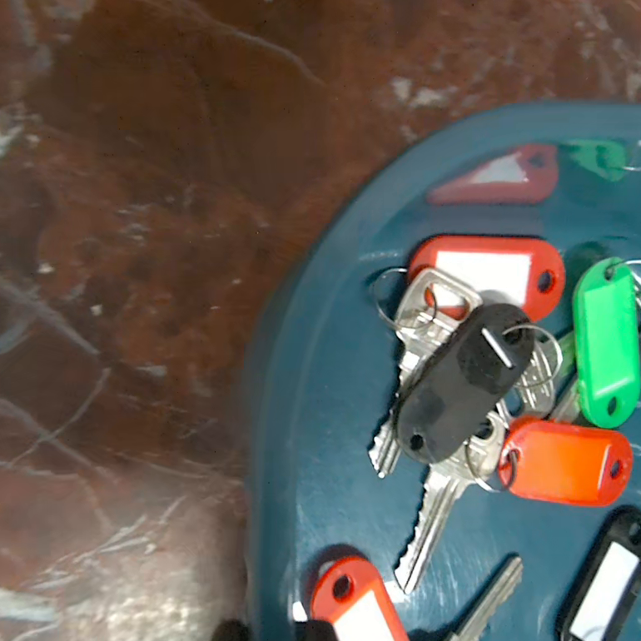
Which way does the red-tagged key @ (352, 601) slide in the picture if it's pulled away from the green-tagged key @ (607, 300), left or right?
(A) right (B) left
(B)

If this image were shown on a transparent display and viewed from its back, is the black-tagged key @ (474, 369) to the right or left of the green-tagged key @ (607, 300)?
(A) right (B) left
(A)

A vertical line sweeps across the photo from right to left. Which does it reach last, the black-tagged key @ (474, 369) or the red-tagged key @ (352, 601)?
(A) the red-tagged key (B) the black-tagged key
(A)

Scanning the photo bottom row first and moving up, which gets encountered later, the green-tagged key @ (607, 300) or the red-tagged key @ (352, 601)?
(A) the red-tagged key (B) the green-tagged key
(B)

